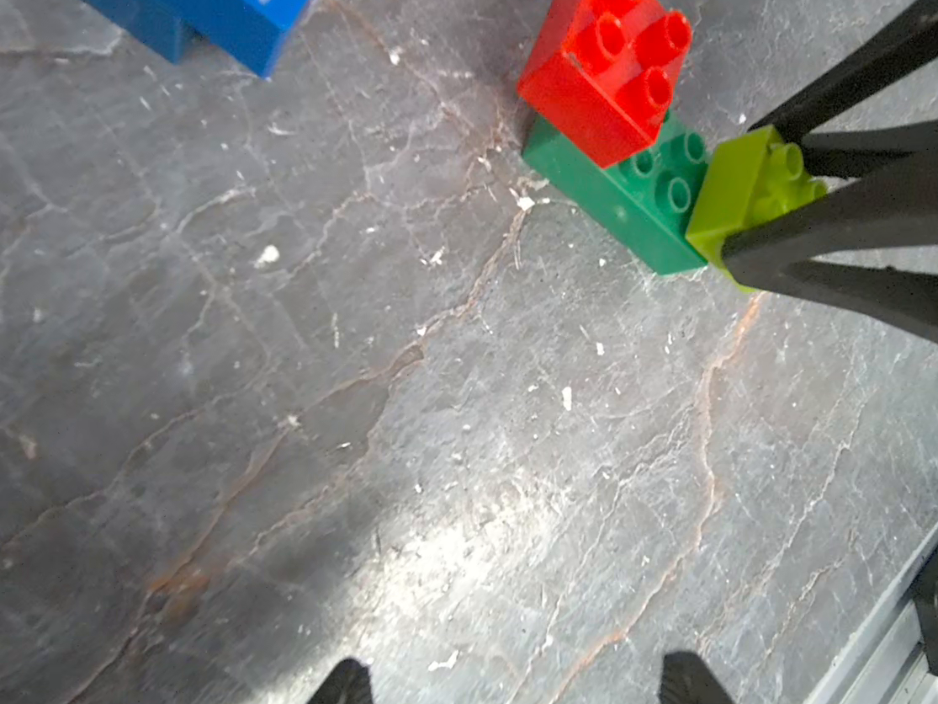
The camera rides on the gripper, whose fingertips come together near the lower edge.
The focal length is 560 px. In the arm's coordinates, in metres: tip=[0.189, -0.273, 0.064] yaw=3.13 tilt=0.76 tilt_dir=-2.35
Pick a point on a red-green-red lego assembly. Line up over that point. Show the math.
Red-green-red lego assembly: at (610, 47)
Going straight down, the gripper lands at: (394, 600)
Error right in the image ≈ 0.034 m
Error up in the image ≈ 0.120 m
Image right, in the arm's axes = (cos(yaw), sin(yaw)) = (cos(3.13), sin(3.13)) = (-1.000, 0.012)
Image up, in the arm's axes = (-sin(yaw), cos(yaw)) = (-0.012, -1.000)
Move = error right × image right + error up × image up = 0.034 × (-1.000, 0.012) + 0.120 × (-0.012, -1.000) = (-0.035, -0.120) m
New position = tip + move = (0.189, -0.273) + (-0.035, -0.120) = (0.154, -0.393) m
Length of the move = √((-0.035)² + (-0.120)²) = 0.125 m
Lined up already (within 0.02 m)? 0.125 ≥ 0.02, so no
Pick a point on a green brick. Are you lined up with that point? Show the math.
Green brick: at (755, 184)
Going straight down, the gripper lands at: (394, 600)
Error right in the image ≈ 0.089 m
Error up in the image ≈ 0.102 m
Image right, in the arm's axes = (cos(yaw), sin(yaw)) = (cos(3.13), sin(3.13)) = (-1.000, 0.012)
Image up, in the arm's axes = (-sin(yaw), cos(yaw)) = (-0.012, -1.000)
Move = error right × image right + error up × image up = 0.089 × (-1.000, 0.012) + 0.102 × (-0.012, -1.000) = (-0.090, -0.101) m
New position = tip + move = (0.189, -0.273) + (-0.090, -0.101) = (0.099, -0.374) m
Length of the move = √((-0.090)² + (-0.101)²) = 0.135 m
Lined up (within 0.02 m)? 0.135 ≥ 0.02, so no
